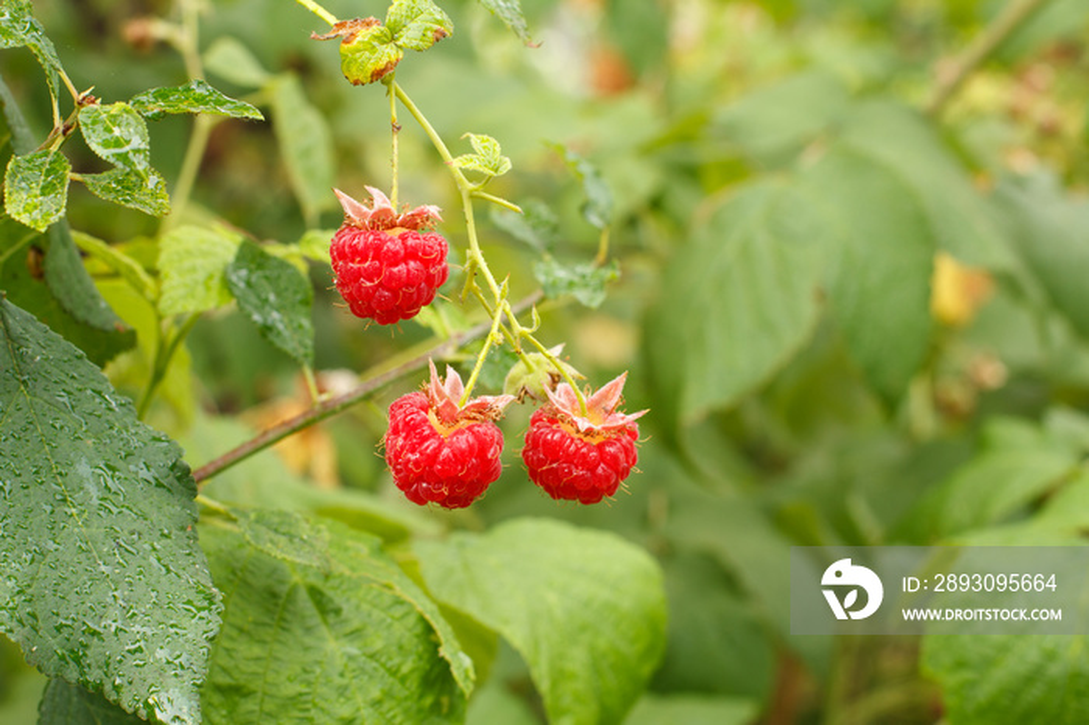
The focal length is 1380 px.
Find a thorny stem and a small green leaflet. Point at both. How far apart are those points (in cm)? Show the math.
Thorny stem: pixel (346, 397), depth ≈ 24.9 cm
Small green leaflet: pixel (192, 101), depth ≈ 20.8 cm
Offset across the image ≈ 4.9 cm
Depth offset = 24.9 - 20.8 = 4.1 cm
Total distance = sqrt(offset across the image^2 + depth offset^2) = sqrt(4.9^2 + 4.1^2) = 6.4 cm
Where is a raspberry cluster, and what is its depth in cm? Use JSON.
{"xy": [475, 442], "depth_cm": 22.4}
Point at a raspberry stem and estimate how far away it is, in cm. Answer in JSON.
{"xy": [483, 266], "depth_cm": 22.6}
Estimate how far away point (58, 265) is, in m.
0.234
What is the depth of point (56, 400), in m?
0.213
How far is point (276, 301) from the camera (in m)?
0.258
